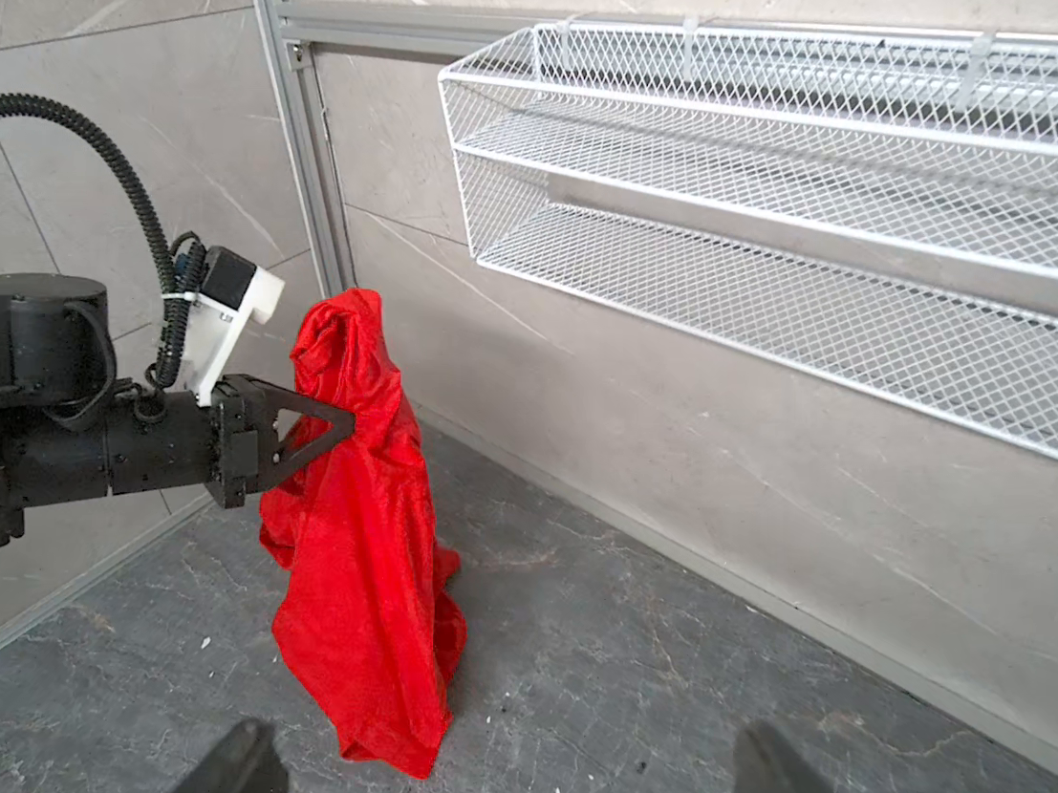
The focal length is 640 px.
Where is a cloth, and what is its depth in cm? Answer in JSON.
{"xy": [370, 631], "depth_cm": 44.5}
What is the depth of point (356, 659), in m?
0.442
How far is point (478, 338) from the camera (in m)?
0.721
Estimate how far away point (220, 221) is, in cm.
70.6
